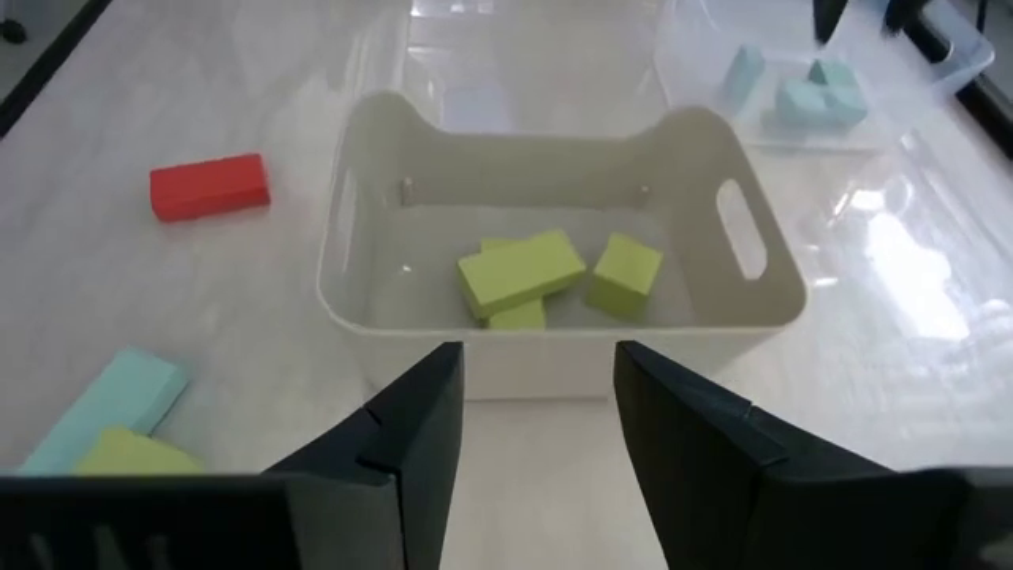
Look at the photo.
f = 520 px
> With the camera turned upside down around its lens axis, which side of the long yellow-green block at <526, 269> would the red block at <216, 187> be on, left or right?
Right.
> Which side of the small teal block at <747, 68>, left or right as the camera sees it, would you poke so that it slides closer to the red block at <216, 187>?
Right.
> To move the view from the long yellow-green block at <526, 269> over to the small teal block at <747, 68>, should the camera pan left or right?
Right.
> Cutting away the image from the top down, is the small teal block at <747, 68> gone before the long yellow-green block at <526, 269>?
Yes.
